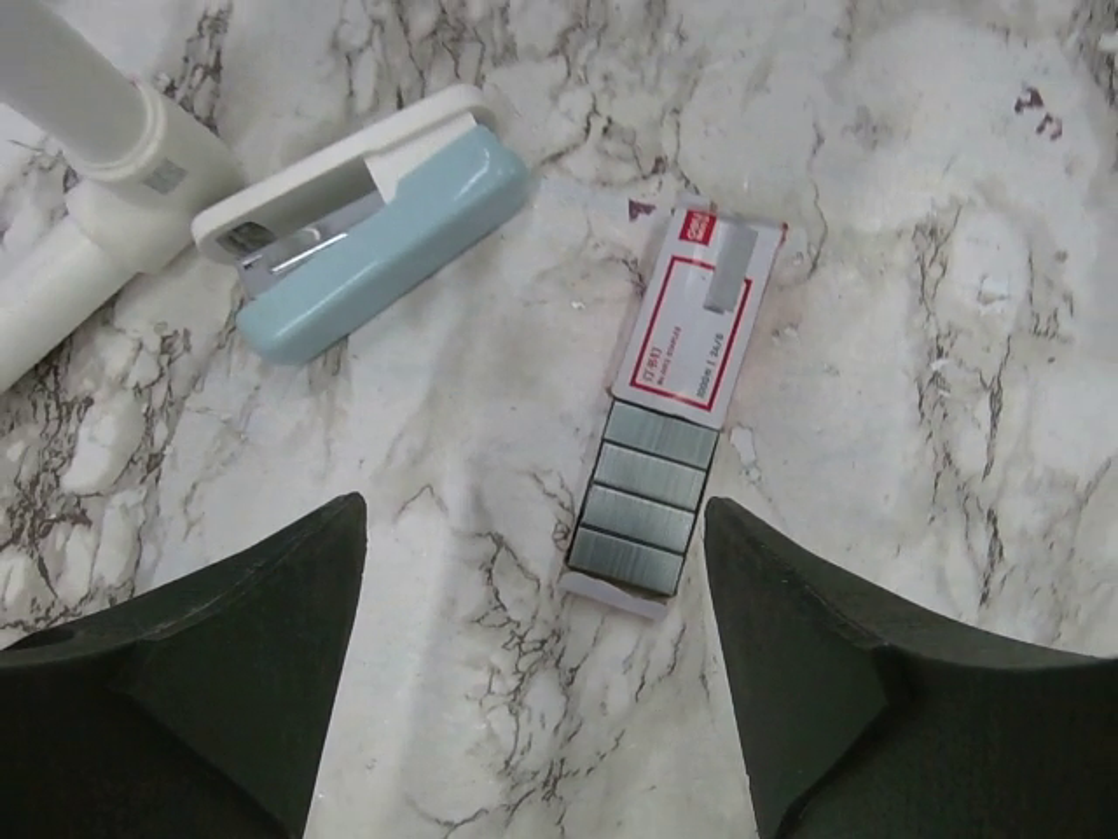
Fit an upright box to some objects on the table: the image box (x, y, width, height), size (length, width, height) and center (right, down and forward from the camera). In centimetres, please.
box of staples: [559, 203, 225, 416], [12.5, 3.6, 2.3], [3.5, -0.3, 21.7] cm
light blue stapler: [192, 86, 337, 278], [10.1, 5.1, 2.9], [-6.0, -6.3, 22.6] cm

